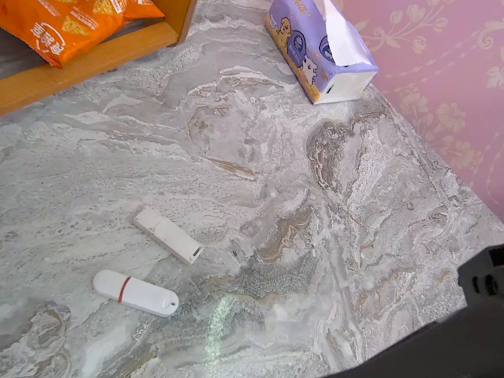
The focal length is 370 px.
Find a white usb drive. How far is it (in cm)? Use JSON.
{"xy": [173, 238], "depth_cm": 29.0}
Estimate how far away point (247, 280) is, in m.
0.315
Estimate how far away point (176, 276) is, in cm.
28.6
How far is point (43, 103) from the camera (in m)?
0.294
